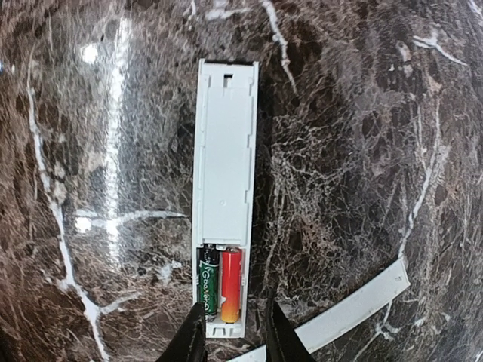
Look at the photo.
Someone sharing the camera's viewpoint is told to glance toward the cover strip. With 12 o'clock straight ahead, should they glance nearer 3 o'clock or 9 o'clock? 3 o'clock
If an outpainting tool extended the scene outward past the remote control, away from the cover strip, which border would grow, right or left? left
